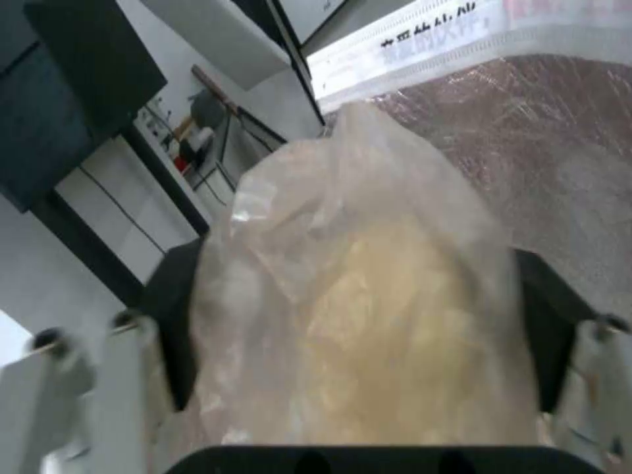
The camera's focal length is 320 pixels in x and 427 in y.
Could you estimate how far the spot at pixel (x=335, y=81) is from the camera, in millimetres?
240 mm
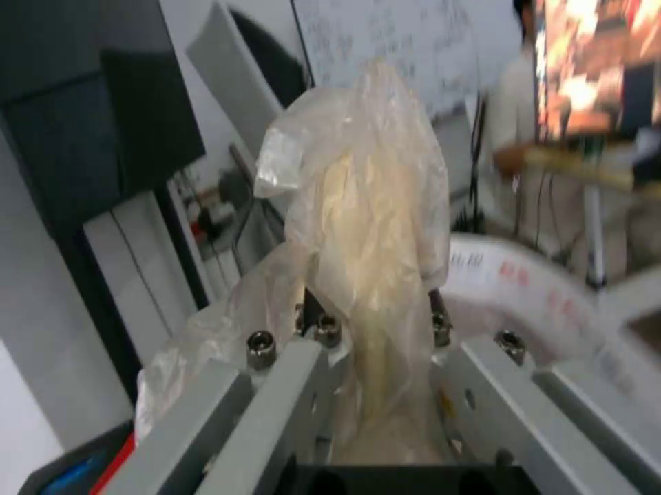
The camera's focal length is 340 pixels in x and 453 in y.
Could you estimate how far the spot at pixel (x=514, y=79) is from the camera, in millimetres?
1647 mm
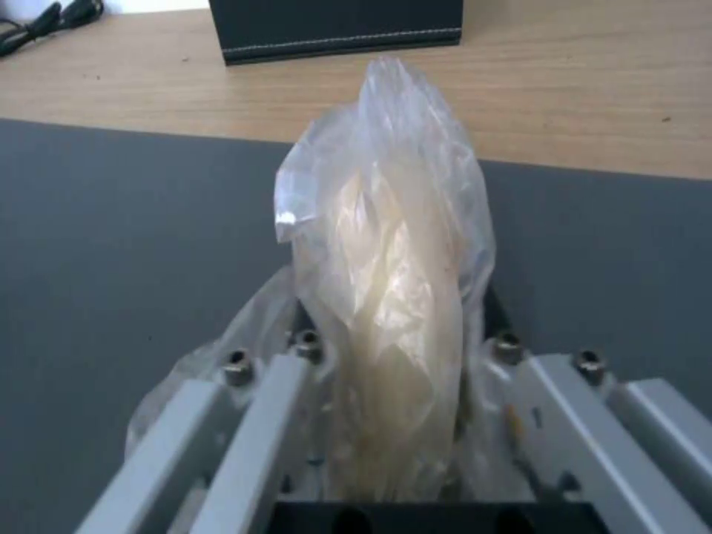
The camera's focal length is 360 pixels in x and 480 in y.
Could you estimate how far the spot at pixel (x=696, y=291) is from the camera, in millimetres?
140 mm
